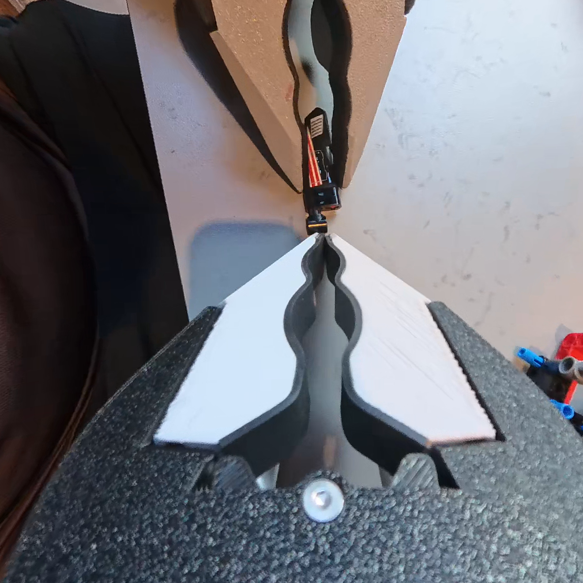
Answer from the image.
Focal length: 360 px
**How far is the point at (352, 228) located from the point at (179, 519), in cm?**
12.5 centimetres.

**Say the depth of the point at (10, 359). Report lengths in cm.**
17.7 centimetres.

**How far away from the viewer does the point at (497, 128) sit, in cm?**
16.0 centimetres.

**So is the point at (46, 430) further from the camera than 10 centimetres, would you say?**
Yes.

